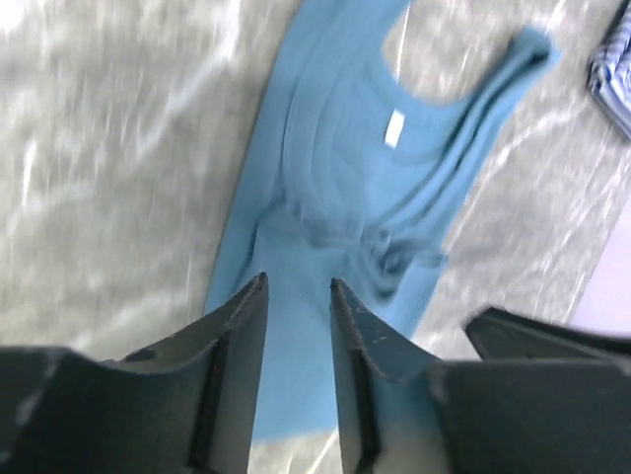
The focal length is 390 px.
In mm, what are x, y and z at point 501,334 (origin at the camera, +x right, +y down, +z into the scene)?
(104, 53, 213)

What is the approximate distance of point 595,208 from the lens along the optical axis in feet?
1.663

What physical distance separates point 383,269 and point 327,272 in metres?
0.052

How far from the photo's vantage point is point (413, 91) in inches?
10.11

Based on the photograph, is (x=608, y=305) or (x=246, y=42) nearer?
(x=246, y=42)

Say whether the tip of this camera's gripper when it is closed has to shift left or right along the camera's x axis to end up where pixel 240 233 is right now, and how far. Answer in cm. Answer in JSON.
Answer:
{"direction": "left", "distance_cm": 3.6}

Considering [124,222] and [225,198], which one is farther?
[225,198]

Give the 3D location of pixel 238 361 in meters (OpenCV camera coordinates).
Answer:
(-0.017, 0.028, 0.087)

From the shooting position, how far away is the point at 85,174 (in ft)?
0.553

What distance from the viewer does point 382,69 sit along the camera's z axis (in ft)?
0.773

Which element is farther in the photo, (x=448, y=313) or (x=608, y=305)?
(x=608, y=305)

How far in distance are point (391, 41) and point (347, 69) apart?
37mm

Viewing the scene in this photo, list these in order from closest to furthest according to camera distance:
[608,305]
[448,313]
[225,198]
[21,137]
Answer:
[21,137] < [225,198] < [448,313] < [608,305]

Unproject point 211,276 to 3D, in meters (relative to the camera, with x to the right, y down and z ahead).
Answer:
(-0.059, 0.021, 0.222)

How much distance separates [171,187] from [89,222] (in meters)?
0.040

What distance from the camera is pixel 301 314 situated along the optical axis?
252 millimetres

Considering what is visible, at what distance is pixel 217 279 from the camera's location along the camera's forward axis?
222 millimetres

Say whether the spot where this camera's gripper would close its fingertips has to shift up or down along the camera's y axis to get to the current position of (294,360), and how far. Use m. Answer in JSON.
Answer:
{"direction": "down", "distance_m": 0.067}

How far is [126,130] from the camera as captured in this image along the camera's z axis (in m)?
0.171

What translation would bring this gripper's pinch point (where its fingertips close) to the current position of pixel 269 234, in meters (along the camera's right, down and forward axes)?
(-0.020, -0.021, 0.075)

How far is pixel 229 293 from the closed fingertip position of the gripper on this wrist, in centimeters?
9.1

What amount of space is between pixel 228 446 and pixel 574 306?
0.680 metres

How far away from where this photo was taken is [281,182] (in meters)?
0.221

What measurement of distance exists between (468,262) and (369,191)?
165 millimetres

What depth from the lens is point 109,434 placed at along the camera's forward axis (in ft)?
0.134

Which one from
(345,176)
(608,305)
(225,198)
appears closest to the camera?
(225,198)

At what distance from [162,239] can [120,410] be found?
0.166m
